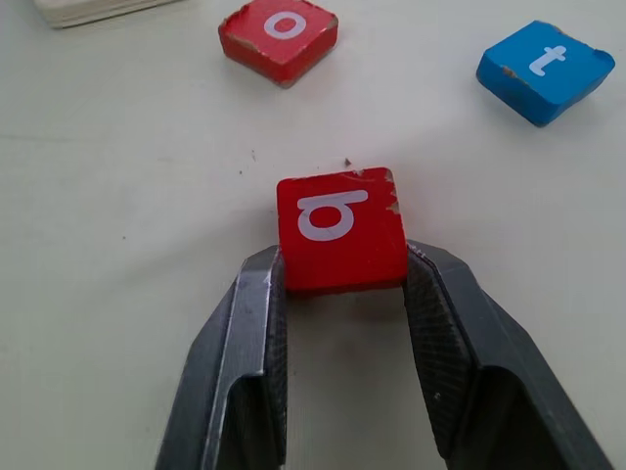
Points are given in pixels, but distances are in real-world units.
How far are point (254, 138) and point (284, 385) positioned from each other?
8.3 centimetres

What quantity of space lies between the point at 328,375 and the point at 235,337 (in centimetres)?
3.6

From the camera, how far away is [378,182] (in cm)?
10.3

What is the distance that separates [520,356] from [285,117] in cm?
10.2

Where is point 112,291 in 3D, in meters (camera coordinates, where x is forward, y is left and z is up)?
(0.108, 0.055, -0.016)

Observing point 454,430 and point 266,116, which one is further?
point 266,116

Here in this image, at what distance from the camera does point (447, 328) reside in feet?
0.219

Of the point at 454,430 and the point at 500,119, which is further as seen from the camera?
the point at 500,119

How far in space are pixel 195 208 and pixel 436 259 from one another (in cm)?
7.4

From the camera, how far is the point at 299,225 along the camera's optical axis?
0.101 metres

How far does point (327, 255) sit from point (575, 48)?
0.360 feet

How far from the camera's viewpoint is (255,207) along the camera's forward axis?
11.8cm

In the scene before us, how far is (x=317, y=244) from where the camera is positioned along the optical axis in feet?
0.319

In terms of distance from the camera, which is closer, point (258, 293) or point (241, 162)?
point (258, 293)

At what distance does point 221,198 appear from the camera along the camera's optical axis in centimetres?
12.0

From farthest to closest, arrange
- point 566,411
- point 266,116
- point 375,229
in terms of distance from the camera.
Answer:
1. point 266,116
2. point 375,229
3. point 566,411

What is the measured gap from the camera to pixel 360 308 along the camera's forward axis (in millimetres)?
102

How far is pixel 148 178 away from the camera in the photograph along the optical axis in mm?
123

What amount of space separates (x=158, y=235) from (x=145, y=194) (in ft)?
0.052

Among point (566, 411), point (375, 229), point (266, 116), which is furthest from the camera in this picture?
point (266, 116)

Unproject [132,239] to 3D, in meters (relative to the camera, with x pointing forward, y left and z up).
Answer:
(0.115, 0.052, -0.002)

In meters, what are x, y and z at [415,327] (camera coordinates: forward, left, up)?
(0.082, -0.023, -0.020)

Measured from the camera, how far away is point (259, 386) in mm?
60
